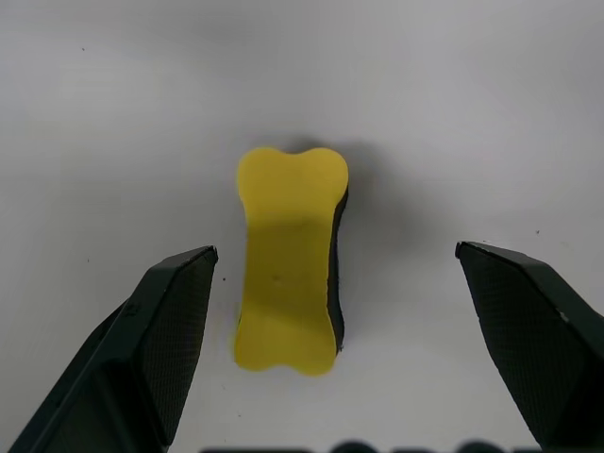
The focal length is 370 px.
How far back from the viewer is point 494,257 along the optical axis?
86 millimetres

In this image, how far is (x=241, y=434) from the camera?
0.13 m

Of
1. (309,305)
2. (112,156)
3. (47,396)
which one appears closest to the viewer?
(47,396)

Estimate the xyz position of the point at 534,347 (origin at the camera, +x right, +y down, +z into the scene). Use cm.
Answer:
(4.6, 2.3, 7.1)

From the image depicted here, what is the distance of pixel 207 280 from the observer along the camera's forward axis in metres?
0.10

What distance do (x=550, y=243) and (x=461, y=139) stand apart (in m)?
0.05

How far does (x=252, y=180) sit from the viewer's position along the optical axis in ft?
0.38

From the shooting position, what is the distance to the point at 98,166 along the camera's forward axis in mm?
142

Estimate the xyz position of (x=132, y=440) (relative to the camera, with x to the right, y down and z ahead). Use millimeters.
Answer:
(-28, 36, 63)

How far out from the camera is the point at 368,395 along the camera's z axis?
133 mm

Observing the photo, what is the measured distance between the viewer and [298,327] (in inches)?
4.48

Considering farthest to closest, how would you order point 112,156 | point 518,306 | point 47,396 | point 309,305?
1. point 112,156
2. point 309,305
3. point 518,306
4. point 47,396

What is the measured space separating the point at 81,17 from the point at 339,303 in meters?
0.15

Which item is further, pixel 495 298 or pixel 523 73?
pixel 523 73

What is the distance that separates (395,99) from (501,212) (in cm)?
5.7

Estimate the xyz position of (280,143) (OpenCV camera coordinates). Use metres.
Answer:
(-0.006, -0.031, 0.139)

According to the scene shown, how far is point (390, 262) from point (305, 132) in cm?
5.7

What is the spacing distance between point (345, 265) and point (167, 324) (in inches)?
3.04

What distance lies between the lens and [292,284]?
0.374 ft

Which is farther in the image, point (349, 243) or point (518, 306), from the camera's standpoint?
point (349, 243)

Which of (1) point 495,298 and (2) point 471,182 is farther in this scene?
(2) point 471,182

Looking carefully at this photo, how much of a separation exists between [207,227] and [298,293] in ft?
0.15

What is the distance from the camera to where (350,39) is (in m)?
0.14
